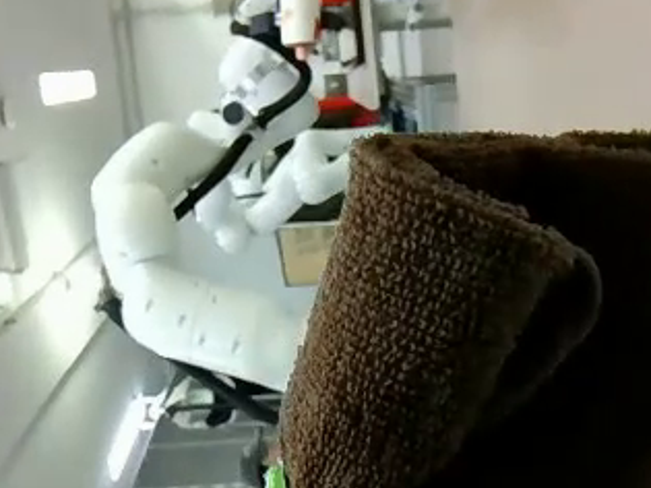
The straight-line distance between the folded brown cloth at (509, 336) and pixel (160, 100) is five hundred sixty-five centimetres.
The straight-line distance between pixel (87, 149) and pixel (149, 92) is ninety-two centimetres.
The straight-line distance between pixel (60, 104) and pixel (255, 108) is three hundred fifty-eight centimetres.
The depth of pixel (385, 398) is ten centimetres.
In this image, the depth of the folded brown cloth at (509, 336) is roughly ten centimetres.
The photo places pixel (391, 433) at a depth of eleven centimetres.
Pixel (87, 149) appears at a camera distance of four hundred seventy-seven centimetres.
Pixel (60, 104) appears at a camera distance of four hundred thirty-five centimetres.
